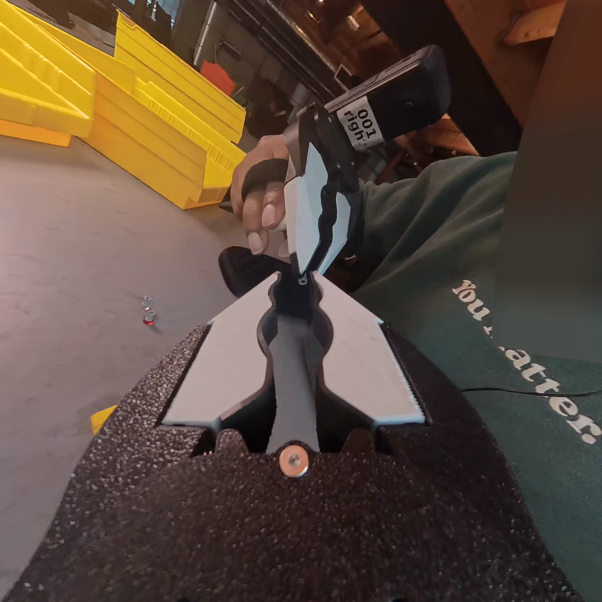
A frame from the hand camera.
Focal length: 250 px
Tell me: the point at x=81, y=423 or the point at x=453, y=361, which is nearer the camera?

The point at x=81, y=423 is closest.

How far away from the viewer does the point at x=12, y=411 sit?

Roughly 5.1 inches.

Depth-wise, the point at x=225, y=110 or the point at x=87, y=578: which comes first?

The point at x=87, y=578.

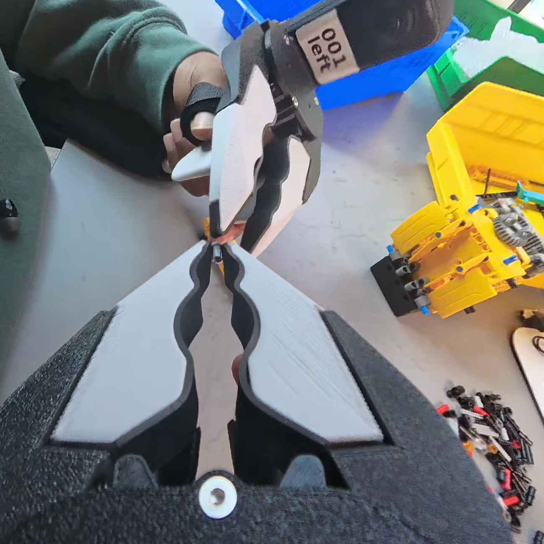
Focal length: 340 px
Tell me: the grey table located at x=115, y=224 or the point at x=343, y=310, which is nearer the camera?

The grey table located at x=115, y=224 is closest.

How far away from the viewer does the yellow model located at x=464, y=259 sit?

Roughly 12.2 inches.

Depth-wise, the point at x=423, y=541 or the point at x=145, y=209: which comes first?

The point at x=423, y=541.

